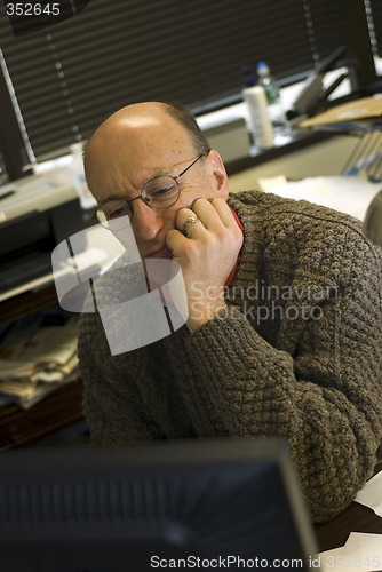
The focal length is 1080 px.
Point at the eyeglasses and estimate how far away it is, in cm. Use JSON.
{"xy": [149, 196], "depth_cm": 133.3}
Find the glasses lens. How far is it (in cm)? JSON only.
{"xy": [160, 192], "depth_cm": 133.8}
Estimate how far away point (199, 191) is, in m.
1.368
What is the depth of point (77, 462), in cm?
77.0
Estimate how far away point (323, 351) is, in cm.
128.6
